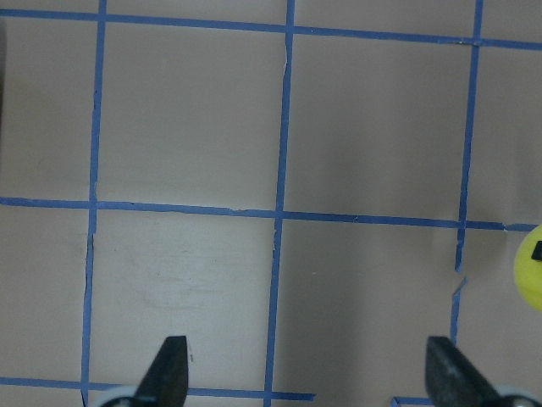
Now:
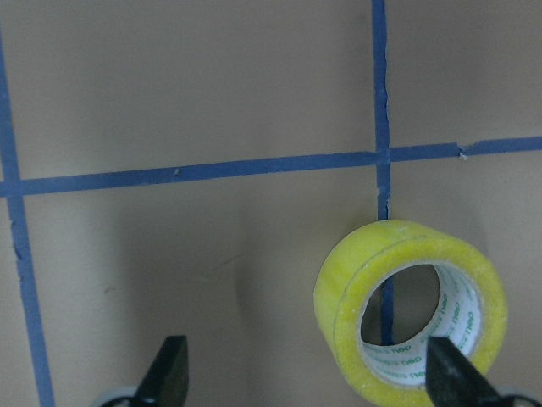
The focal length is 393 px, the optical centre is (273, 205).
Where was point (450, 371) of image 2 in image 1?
on the gripper
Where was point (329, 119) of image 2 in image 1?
[436, 201]
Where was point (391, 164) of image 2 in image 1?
[466, 229]
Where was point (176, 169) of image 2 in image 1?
[356, 216]
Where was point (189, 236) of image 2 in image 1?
[357, 250]
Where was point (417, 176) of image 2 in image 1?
[479, 237]
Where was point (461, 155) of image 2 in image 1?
[504, 229]
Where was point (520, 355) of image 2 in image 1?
[530, 350]
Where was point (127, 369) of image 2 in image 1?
[313, 316]
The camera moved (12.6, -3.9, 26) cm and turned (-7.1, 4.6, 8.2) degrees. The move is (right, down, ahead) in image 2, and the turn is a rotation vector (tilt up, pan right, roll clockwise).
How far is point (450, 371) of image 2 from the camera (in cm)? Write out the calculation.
Same point in image 1: it moves with the camera, so can't triangulate
Estimated depth ≈ 12.4 cm
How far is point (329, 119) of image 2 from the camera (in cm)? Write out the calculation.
Same point in image 1: (436, 201)
Lens distortion: small
Corrected for the turn = (436, 201) rotated by (7.1, -4.6, -8.2) degrees = (396, 132)
Parallax in x = 396 − 329 = 67 px
Pixels from centre = 396 − 273 = 123 px
Depth = (focal length × move right − pixels from centre × move ahead) / parallax = (393 × 12.6 − 123 × 26) / 67 = (4951.8 − 3198) / 67 = 1753.8 / 67 = 26.2 cm
